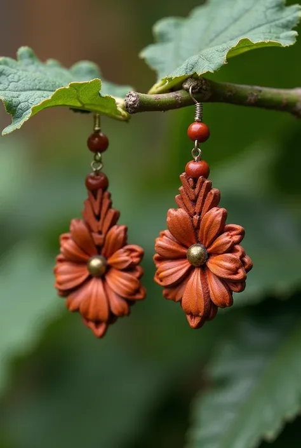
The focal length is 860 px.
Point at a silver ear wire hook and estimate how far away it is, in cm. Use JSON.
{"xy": [197, 106], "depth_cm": 21.8}
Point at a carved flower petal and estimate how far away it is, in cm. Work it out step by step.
Pixel: (196, 295)
Edges: (195, 315), (197, 267)
Apparent span = sqrt((197 - 195)^2 + (315 - 267)^2) = 48 px
Actual span: about 1.2 cm
Distance = focal length * actual span / apparent span = 860 * 1.2 / 48 = 21.5 cm
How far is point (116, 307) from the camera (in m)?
0.235
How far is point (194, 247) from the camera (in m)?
0.215
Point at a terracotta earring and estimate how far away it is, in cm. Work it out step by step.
Pixel: (199, 242)
Edges: (192, 86), (201, 326)
Apparent span = sqrt((201 - 192)^2 + (326 - 86)^2) = 240 px
Actual span: about 6.0 cm
Distance = focal length * actual span / apparent span = 860 * 6.0 / 240 = 21.5 cm
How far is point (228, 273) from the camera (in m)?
0.207
